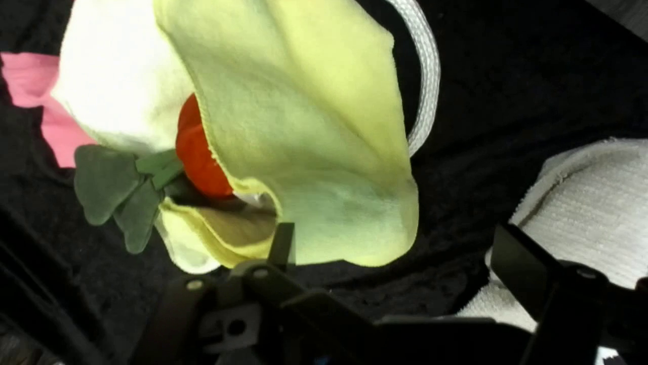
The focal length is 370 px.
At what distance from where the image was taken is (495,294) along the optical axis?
0.275m

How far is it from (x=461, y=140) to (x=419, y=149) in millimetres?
33

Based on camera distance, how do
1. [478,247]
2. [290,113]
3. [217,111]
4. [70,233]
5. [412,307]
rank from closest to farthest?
[217,111]
[290,113]
[478,247]
[412,307]
[70,233]

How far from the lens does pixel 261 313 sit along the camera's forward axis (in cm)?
10.8

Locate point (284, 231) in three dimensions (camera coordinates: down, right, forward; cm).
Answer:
(1.9, -1.6, 14.6)

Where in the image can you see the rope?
[431,76]

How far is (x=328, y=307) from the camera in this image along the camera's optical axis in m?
0.091

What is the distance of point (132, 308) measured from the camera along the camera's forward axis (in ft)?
1.394

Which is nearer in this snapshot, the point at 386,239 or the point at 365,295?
the point at 386,239

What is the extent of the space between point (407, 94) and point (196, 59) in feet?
0.521

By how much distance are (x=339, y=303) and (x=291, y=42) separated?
0.705 feet

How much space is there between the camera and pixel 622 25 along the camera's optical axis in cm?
25.4

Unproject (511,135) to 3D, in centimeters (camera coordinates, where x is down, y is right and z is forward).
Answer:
(-3.9, 14.6, 29.1)

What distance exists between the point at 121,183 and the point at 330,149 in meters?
0.168

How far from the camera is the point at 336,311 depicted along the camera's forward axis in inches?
3.55

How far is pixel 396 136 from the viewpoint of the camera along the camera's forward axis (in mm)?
269

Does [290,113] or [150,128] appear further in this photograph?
[150,128]

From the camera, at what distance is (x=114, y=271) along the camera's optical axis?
1.348ft
